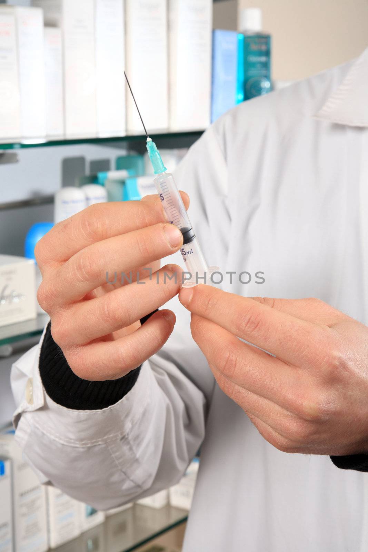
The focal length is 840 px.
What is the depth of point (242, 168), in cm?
56.3
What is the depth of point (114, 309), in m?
0.42
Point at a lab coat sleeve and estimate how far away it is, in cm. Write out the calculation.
Location: (119, 429)
Edges: (67, 492), (205, 139)
Apparent span = √((205 - 67)² + (492 - 139)²) = 379 px
Real span ≈ 23.3 cm
Distance from the camera = focal length × real span / apparent span = 840 × 23.3 / 379 = 51.6 cm
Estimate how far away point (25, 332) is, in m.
0.67
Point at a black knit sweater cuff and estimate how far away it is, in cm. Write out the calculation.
Location: (77, 386)
Edges: (38, 365), (122, 397)
Apparent span = √((122 - 38)² + (397 - 365)²) = 90 px
Real span ≈ 5.1 cm
Distance from the camera = focal length × real span / apparent span = 840 × 5.1 / 90 = 47.6 cm
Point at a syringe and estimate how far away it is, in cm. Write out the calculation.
Location: (177, 215)
Edges: (124, 71), (202, 283)
Apparent span = √((202 - 124)² + (283 - 71)²) = 226 px
Real span ≈ 12.2 cm
Distance from the camera = focal length × real span / apparent span = 840 × 12.2 / 226 = 45.3 cm
